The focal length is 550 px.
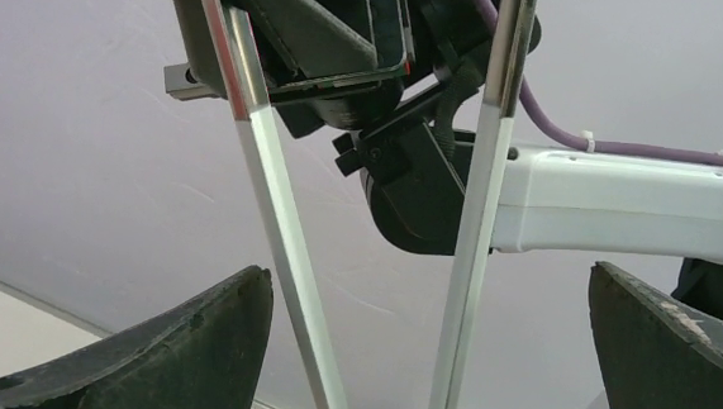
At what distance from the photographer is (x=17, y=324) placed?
1.946 feet

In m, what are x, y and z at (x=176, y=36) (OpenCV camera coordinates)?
(-0.207, -0.192, 0.656)

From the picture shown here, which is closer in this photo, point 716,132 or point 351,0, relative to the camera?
point 351,0

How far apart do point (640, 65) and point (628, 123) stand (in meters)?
0.067

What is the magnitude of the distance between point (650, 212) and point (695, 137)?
1.289 feet

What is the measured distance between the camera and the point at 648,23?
582 mm

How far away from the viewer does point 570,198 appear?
0.287 m

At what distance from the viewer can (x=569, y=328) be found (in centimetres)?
66.7

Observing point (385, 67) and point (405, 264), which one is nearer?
point (385, 67)

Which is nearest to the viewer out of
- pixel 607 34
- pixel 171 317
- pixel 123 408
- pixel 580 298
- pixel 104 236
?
pixel 123 408

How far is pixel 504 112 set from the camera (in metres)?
0.110

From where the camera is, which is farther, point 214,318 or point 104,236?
point 104,236

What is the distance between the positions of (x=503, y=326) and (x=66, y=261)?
542mm

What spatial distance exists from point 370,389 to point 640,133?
46.1 centimetres

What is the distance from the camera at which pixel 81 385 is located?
77 mm

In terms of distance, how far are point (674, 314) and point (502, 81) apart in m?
0.057

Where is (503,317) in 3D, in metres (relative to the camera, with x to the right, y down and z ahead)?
(0.180, 0.142, 0.673)

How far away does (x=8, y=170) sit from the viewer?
2.306 ft

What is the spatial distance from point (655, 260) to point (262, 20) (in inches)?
25.35

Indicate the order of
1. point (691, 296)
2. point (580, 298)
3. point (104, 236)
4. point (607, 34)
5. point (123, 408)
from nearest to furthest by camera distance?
point (123, 408) → point (691, 296) → point (607, 34) → point (580, 298) → point (104, 236)

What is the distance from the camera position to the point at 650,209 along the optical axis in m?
0.292

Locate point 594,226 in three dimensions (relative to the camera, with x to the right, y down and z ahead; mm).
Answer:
(131, 12, 292)

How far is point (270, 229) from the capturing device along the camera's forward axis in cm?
12.1
